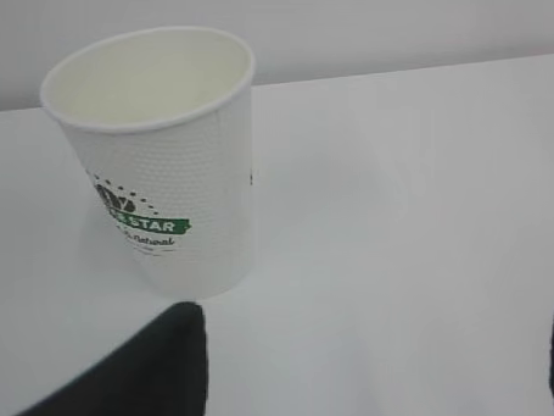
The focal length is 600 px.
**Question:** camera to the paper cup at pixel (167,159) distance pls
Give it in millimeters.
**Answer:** 240 mm.

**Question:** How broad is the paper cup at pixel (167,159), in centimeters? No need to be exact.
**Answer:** 7 cm.

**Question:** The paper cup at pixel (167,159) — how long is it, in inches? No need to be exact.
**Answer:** 5 in.

